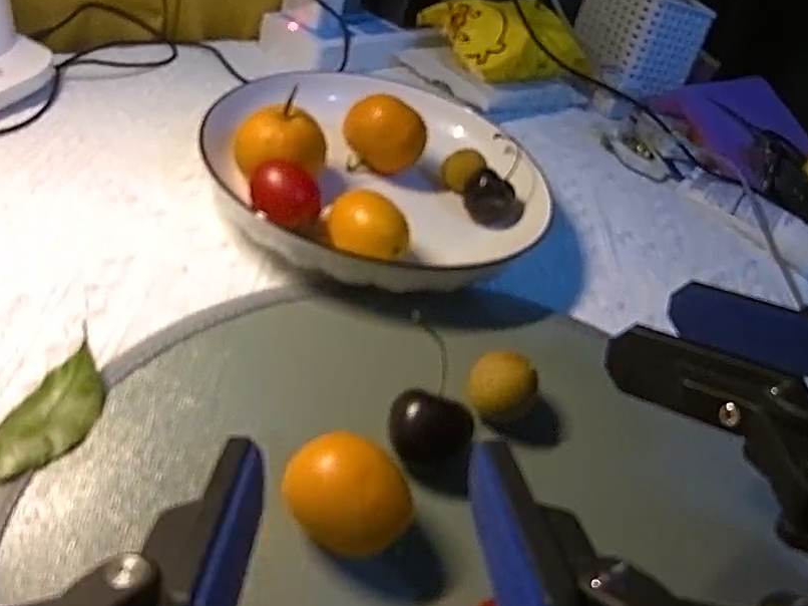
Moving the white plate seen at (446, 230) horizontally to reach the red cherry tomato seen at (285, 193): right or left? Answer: left
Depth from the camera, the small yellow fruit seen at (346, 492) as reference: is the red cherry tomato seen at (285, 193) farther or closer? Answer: farther
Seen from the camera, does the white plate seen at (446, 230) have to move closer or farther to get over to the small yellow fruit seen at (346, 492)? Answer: closer
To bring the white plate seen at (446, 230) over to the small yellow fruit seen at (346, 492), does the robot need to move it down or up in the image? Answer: down
